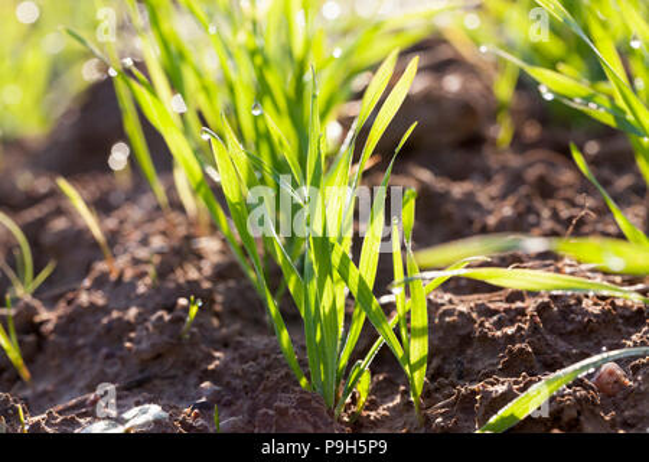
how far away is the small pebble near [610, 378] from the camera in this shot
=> Around 40.7 cm.
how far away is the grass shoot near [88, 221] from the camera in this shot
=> Around 52.3 cm.
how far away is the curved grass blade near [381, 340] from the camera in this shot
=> Around 40.8 cm.
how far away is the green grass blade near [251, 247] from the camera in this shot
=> Around 41.7 cm.
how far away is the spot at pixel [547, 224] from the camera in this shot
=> Around 54.0 cm.
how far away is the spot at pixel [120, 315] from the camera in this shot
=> Around 49.8 cm.
